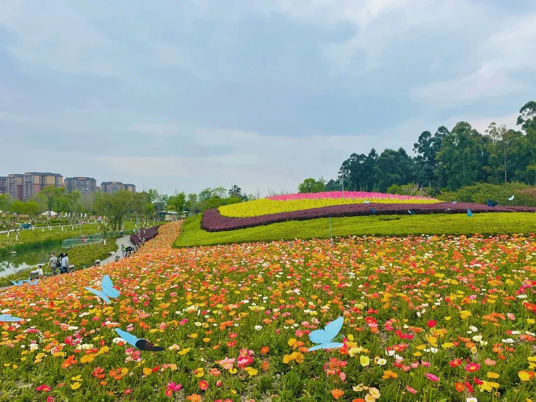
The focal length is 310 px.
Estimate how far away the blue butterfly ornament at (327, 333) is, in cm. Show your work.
Edge pixels: (308, 351), (343, 317)
Actual span ~ 29.9 cm
Span in the image = sqrt((343 - 308)**2 + (351 - 317)**2) = 49 px
Depth = focal length * actual span / span in the image = 310 * 29.9 / 49 = 189.2 cm
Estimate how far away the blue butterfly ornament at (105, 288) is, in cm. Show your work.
Edge pixels: (86, 290), (108, 275)
Actual span ~ 26.1 cm
Span in the image = sqrt((108 - 86)**2 + (290 - 275)**2) = 27 px
Depth = focal length * actual span / span in the image = 310 * 26.1 / 27 = 299.7 cm
